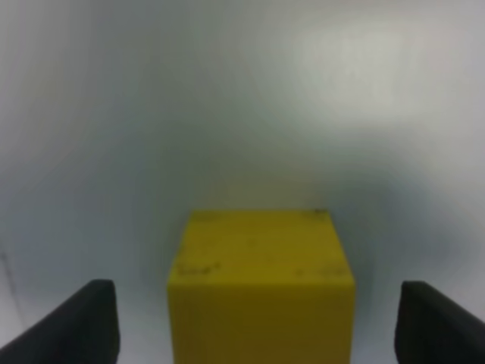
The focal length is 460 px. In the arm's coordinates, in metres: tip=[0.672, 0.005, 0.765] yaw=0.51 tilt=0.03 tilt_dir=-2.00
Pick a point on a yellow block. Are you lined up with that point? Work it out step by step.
Yellow block: at (261, 286)
Spot straight below the gripper: (259, 297)
Error right in the picture ≈ 0.001 m
Error up in the picture ≈ 0.014 m
Picture right, in the arm's axes = (cos(yaw), sin(yaw)) = (cos(0.51), sin(0.51)) = (0.873, 0.488)
Picture up, in the arm's axes = (-sin(yaw), cos(yaw)) = (-0.488, 0.873)
Move = error right × picture right + error up × picture up = 0.001 × (0.873, 0.488) + 0.014 × (-0.488, 0.873) = (-0.006, 0.013) m
New position = tip + move = (0.672, 0.005) + (-0.006, 0.013) = (0.666, 0.018) m
Length of the move = √((-0.006)² + 0.013²) = 0.014 m
Lined up (within 0.02 m)? 0.014 < 0.02, so yes
